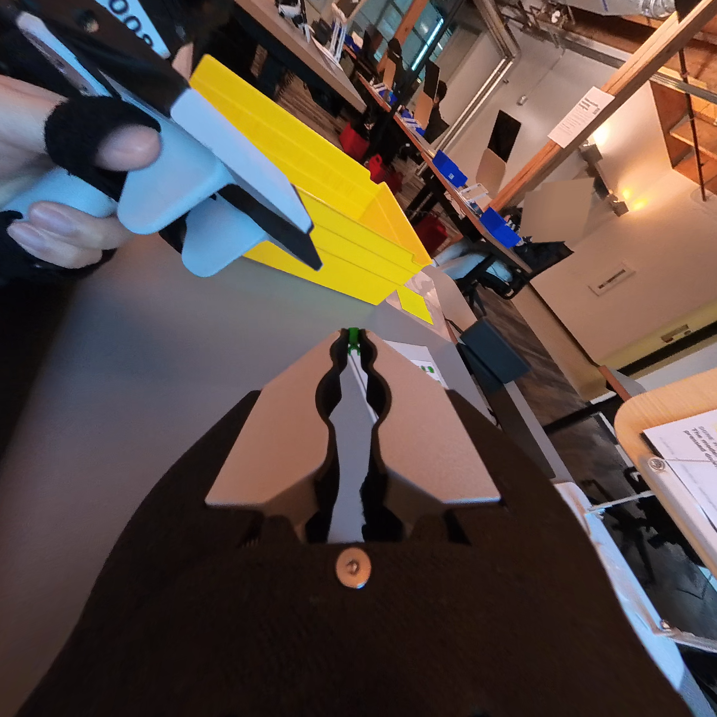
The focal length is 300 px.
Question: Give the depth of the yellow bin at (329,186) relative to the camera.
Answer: 18.8 in, roughly.

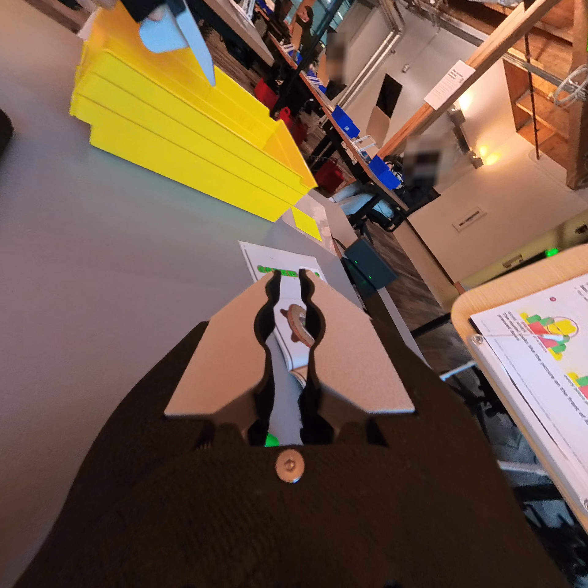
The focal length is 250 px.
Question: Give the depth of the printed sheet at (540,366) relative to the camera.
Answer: 12.7 in, roughly.

